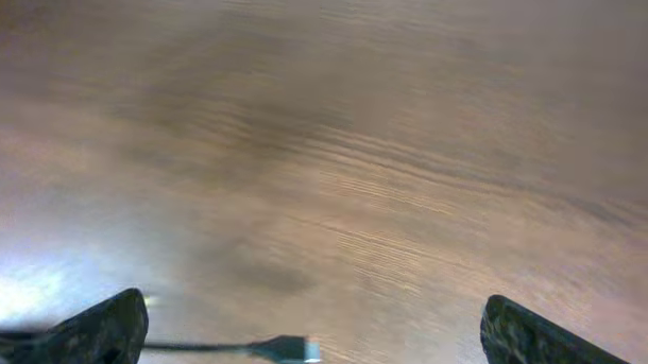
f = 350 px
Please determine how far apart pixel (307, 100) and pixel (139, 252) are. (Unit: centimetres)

24.9

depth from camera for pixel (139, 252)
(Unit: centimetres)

37.0

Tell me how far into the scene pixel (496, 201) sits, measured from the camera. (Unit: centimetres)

32.4

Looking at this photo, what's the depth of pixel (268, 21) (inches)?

17.1

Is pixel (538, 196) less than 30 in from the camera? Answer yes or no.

yes

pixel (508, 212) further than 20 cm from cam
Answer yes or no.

yes

